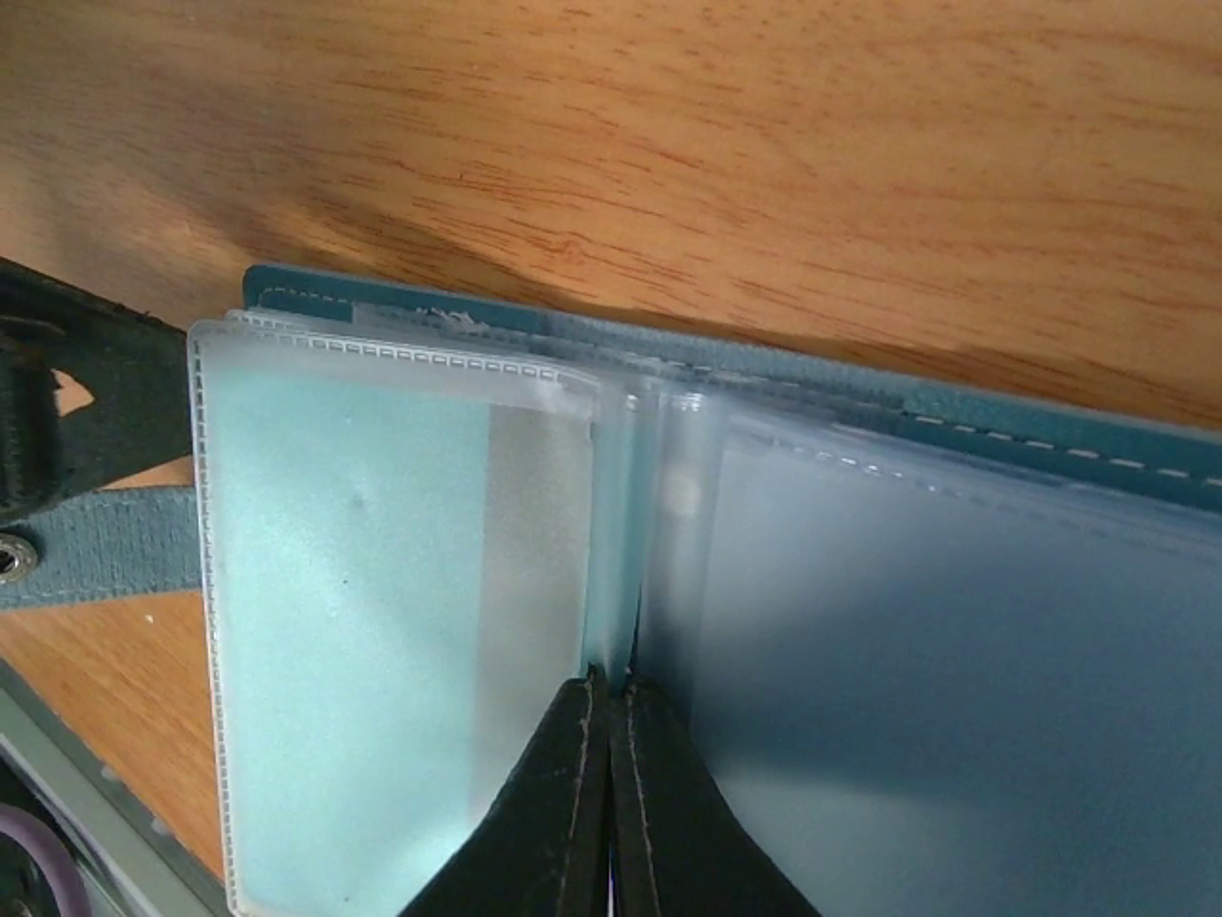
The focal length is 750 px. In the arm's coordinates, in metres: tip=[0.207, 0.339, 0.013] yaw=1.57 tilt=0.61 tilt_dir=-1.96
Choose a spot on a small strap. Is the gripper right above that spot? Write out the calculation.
Small strap: pixel (107, 543)
Where the gripper would land: (632, 699)
Gap right in the picture ~ -0.088 m
Gap up in the picture ~ 0.012 m
Picture right, in the arm's axes = (cos(yaw), sin(yaw)) = (cos(1.57), sin(1.57)) = (0.001, 1.000)
Picture up, in the arm's axes = (-sin(yaw), cos(yaw)) = (-1.000, 0.001)
Move = gap right * picture right + gap up * picture up = -0.088 * (0.001, 1.000) + 0.012 * (-1.000, 0.001) = (-0.012, -0.088) m
Goal = tip + move = (0.207, 0.339) + (-0.012, -0.088) = (0.195, 0.251) m
Distance to move = sqrt((-0.012)**2 + (-0.088)**2) = 0.089 m
Lined up (within 0.02 m)? 0.089 >= 0.02, so no
